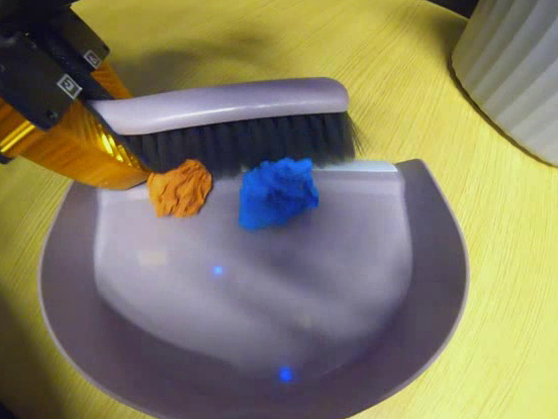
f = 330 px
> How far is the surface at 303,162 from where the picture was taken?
~0.182 metres
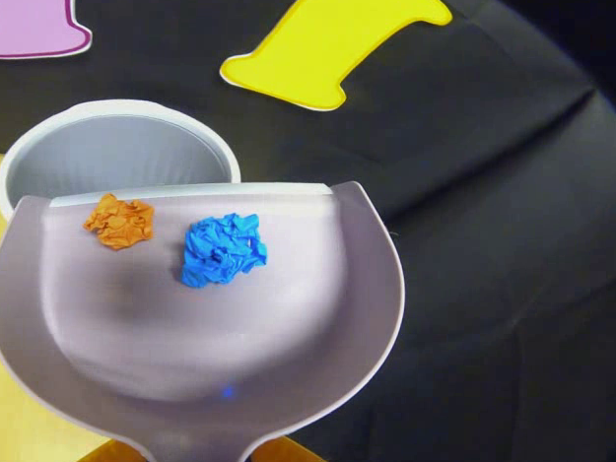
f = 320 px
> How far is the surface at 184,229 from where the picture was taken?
~0.170 metres
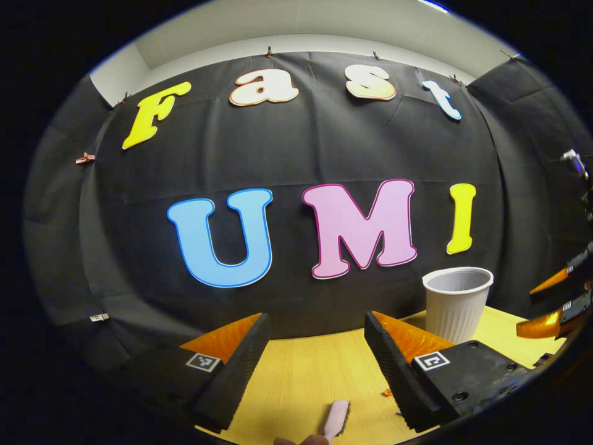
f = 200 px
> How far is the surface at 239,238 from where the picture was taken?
~0.509 metres
